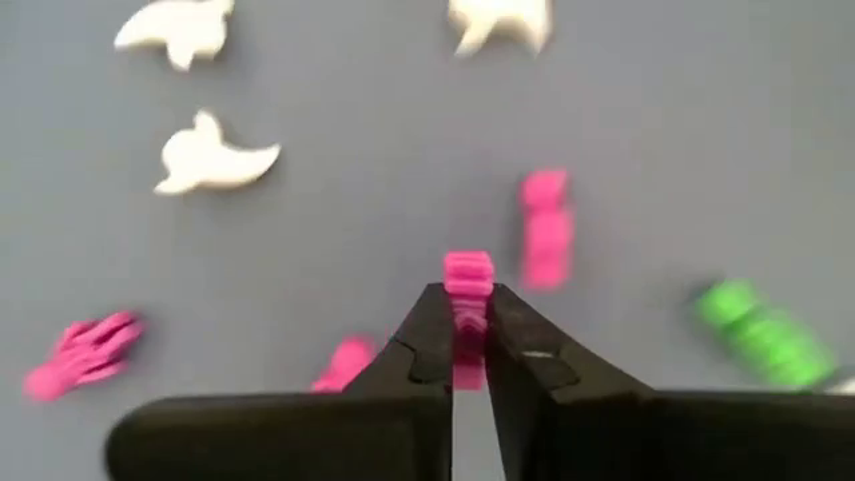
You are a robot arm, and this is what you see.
Input: Without any mirroring error, which side of the gripper does the white ghost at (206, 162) show up on in the camera image, right or left?
Output: Left
Input: Would a gripper entering from the right border of the photo reach the white ghost sooner than one entering from the left border?
Output: No
